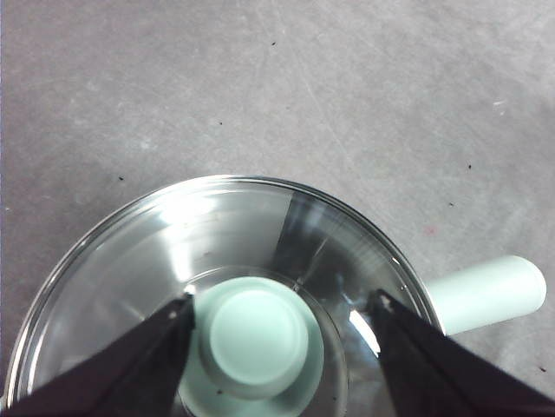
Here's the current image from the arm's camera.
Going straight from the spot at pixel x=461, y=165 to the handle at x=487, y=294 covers twenty-two centimetres.
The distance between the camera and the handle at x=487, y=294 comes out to twenty centimetres.
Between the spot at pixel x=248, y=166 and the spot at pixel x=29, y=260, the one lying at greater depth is the spot at pixel x=248, y=166.
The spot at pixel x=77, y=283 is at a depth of sixteen centimetres.
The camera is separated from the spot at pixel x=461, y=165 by thirty-nine centimetres.
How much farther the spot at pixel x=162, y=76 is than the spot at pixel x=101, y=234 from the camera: twenty-three centimetres.
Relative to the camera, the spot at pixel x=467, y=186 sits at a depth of thirty-eight centimetres.
